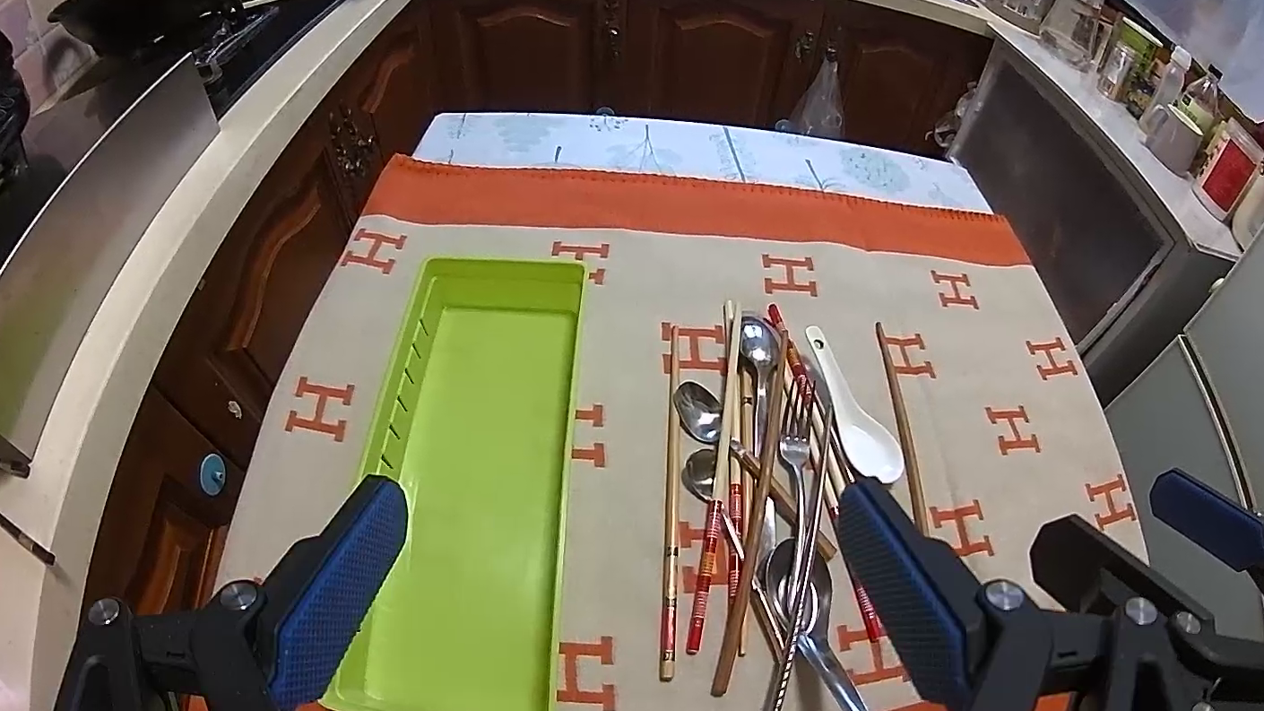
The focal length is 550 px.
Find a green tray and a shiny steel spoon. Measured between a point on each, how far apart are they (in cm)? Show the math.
Green tray: pixel (456, 645), depth ≈ 25.2 cm
Shiny steel spoon: pixel (700, 411), depth ≈ 35.3 cm
Offset across the image ≈ 18.4 cm
Depth offset = 35.3 − 25.2 = 10.1 cm
Total distance = √(offset across the image² + depth offset²) = √(18.4² + 10.1²) = 21.0 cm
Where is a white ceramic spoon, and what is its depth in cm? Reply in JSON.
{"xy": [874, 455], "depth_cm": 33.3}
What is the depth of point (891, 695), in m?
0.237
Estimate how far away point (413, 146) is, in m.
0.848
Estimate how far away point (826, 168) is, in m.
0.567
